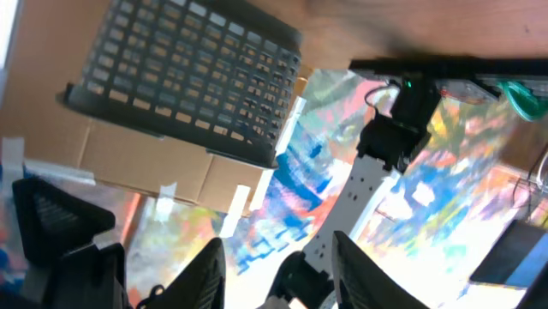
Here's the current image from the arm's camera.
Operator: Find the left/right offset of the grey basket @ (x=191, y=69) relative to the tips of the gripper.
Robot: The left-right offset of the grey basket with respect to the end effector is 143 millimetres left.
Operator: From the fingertips, how far forward (along the gripper axis) is the grey basket?
Robot: Measured along the approach axis, the fingertips are short of the grey basket by 427 millimetres.
